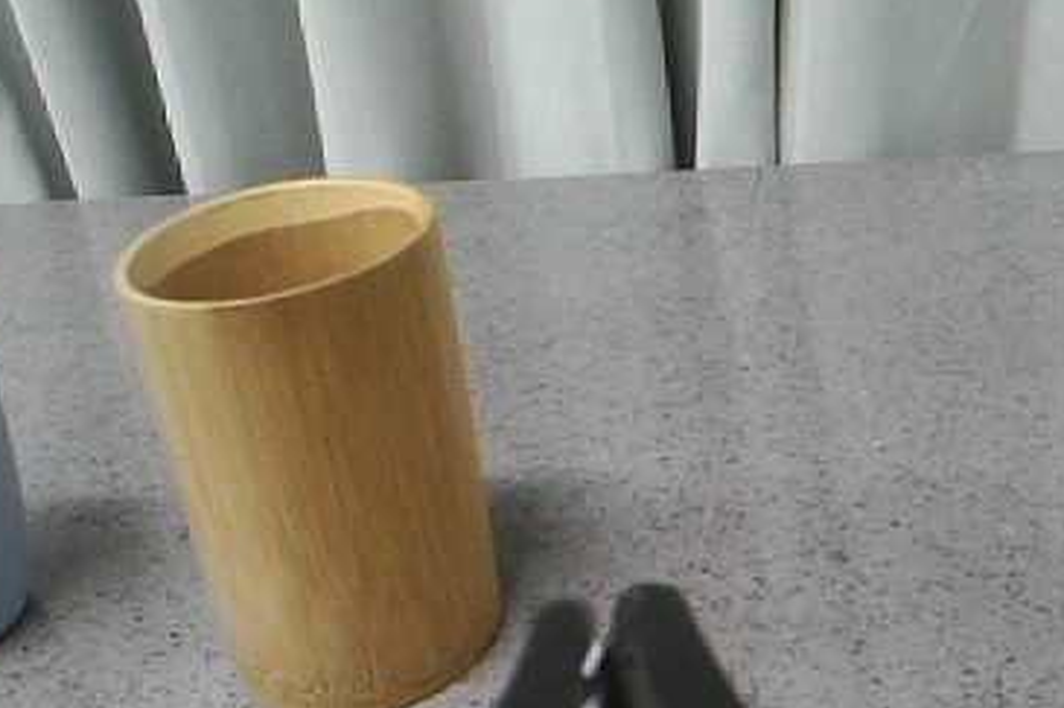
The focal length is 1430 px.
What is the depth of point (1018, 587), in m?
0.409
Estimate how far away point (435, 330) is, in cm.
36.3
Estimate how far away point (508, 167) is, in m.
0.781
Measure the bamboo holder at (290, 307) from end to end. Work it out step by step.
True size ≈ 14.7 cm
Opposite edges: (257, 187), (411, 700)
Size in the image = √((411 - 257)² + (700 - 187)²) = 536 px
